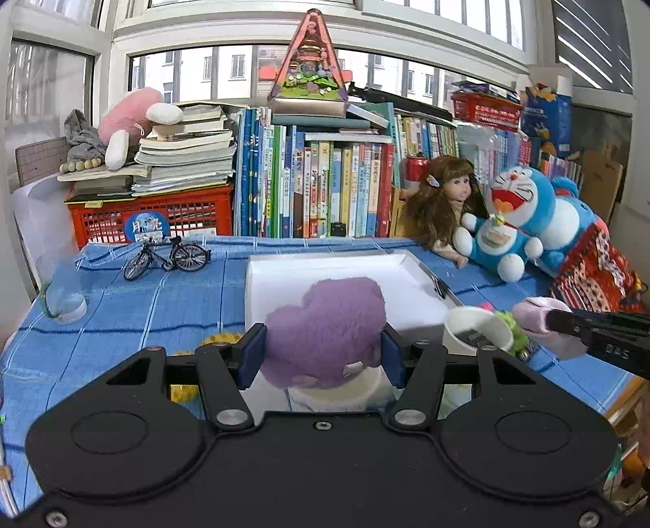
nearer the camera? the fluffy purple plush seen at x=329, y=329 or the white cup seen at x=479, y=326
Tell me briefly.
The fluffy purple plush is nearer.
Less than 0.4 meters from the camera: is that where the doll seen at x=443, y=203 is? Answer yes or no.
No
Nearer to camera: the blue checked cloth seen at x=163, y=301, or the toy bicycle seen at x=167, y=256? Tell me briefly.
The blue checked cloth, by the look of it.
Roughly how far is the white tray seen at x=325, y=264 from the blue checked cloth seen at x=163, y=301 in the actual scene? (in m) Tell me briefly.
I'd say 0.282 meters.
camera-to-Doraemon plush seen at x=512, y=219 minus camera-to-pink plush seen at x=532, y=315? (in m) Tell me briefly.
Looks like 0.286 meters.
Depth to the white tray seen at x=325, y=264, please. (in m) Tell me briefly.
0.535 meters or so.
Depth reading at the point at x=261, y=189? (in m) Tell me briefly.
The point at x=261, y=189 sits about 0.601 meters away.
